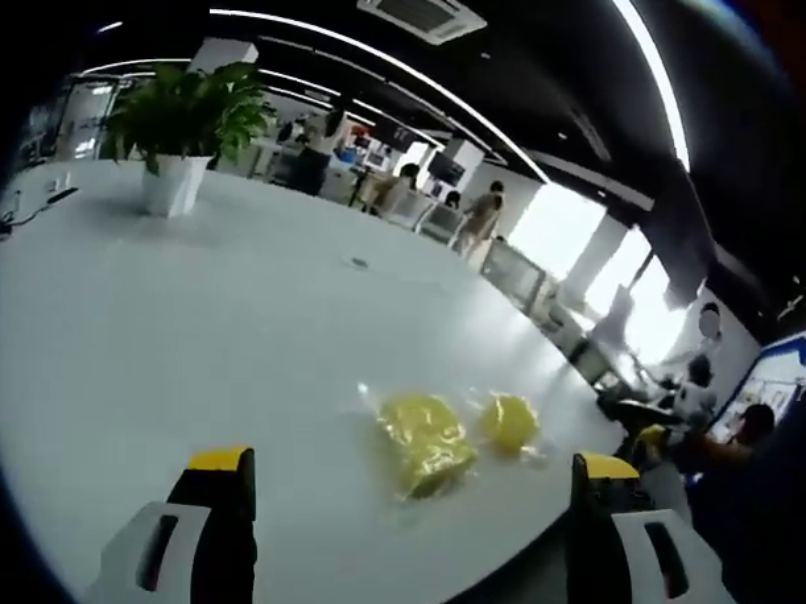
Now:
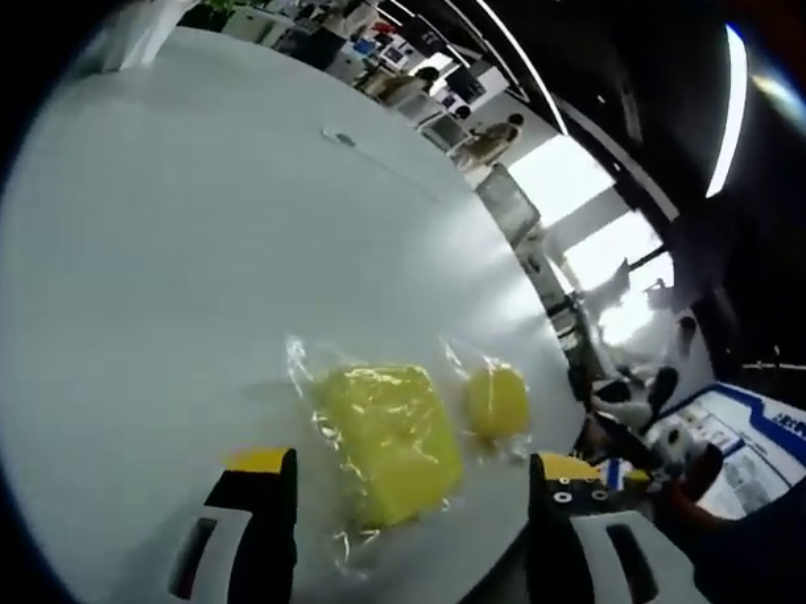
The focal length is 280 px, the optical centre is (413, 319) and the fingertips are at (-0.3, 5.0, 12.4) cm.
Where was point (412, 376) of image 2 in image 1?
[431, 400]
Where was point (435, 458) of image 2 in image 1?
[454, 457]
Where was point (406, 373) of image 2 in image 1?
[427, 399]
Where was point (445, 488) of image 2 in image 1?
[464, 478]
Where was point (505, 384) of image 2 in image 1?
[511, 407]
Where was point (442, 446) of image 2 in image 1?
[459, 449]
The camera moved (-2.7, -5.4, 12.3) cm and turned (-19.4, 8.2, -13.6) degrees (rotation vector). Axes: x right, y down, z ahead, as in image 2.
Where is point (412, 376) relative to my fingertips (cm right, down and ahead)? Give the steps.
In image 1: (431, 400)
Lens distortion: small
With the camera's turn undone = (431, 400) rotated by (19.4, -8.2, 13.6) degrees = (383, 301)
Disparity in y = 301 - 376 = -75 px
Pixels from centre = 301 - 319 = -18 px
Depth = (focal length × move down - pixels from centre × move ahead) / disparity = (280 × (-5.4) - (-18) × 12.3) / (-75) = (-1512 - (-221.4)) / (-75) = -1290.6 / (-75) = 17.2 cm
Right of the camera = (x - centre x) × depth / focal length = (412 - 413) × 17.2 / 280 = -0.1 cm
Down from the camera = (y - centre y) × depth / focal length = (376 - 319) × 17.2 / 280 = 3.5 cm
Offset = (right, down, depth) - fingertips = (-0.1, 3.5, 17.2) - (-0.3, 5.0, 12.4) = (0.2, -1.5, 4.8) cm
Is that point where the fingertips would close? no
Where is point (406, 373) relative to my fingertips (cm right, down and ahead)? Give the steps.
In image 1: (427, 399)
Lens distortion: small
With the camera's turn undone = (427, 399) rotated by (19.4, -8.2, 13.6) degrees = (379, 299)
Disparity in y = 299 - 373 = -74 px
Pixels from centre = 299 - 319 = -20 px
Depth = (focal length × move down - pixels from centre × move ahead) / disparity = (280 × (-5.4) - (-20) × 12.3) / (-74) = (-1512 - (-246)) / (-74) = -1266 / (-74) = 17.1 cm
Right of the camera = (x - centre x) × depth / focal length = (406 - 413) × 17.1 / 280 = -0.4 cm
Down from the camera = (y - centre y) × depth / focal length = (373 - 319) × 17.1 / 280 = 3.3 cm
Offset = (right, down, depth) - fingertips = (-0.4, 3.3, 17.1) - (-0.3, 5.0, 12.4) = (-0.1, -1.7, 4.7) cm
Is that point where the fingertips would close? no
